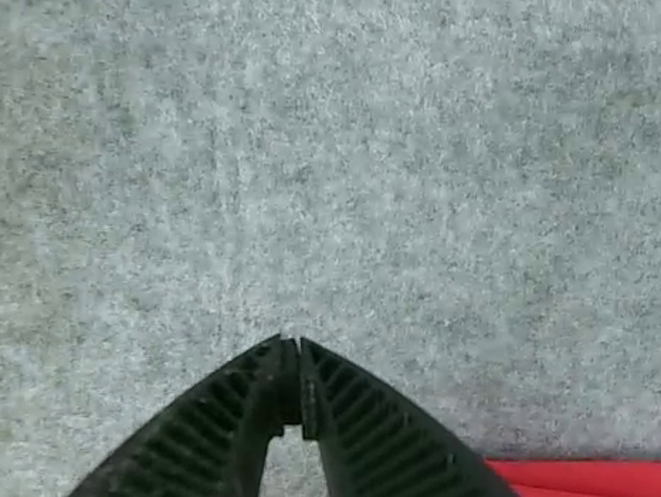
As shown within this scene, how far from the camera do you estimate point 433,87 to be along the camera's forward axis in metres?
0.233

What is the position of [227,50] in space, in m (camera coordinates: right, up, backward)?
(-0.036, 0.069, -0.225)

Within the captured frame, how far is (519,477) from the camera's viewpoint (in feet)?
0.848

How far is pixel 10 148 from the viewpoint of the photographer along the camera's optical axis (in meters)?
0.227

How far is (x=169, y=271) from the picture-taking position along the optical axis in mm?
239

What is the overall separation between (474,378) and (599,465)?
64mm

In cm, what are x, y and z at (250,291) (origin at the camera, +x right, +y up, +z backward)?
(-3.0, -1.6, -24.2)

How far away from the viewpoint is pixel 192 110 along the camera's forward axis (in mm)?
228

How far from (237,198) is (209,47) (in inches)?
2.07

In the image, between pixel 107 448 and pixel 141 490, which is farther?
pixel 107 448

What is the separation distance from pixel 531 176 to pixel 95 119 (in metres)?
0.159

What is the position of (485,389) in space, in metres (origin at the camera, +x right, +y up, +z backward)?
(0.062, -0.057, -0.258)

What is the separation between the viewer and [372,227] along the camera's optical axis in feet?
0.791

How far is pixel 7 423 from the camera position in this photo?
246mm

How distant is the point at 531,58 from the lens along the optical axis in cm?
23.3

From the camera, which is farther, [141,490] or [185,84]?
[185,84]

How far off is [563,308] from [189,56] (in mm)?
170

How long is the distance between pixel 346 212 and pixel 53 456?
0.483ft

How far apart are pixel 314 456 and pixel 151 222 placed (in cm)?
11.2

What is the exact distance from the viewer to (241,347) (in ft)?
0.808
